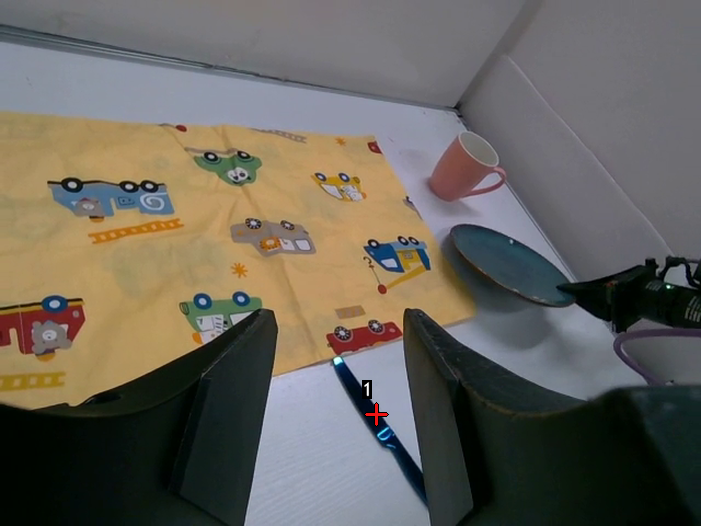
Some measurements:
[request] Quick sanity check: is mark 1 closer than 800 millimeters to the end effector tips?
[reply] Yes.
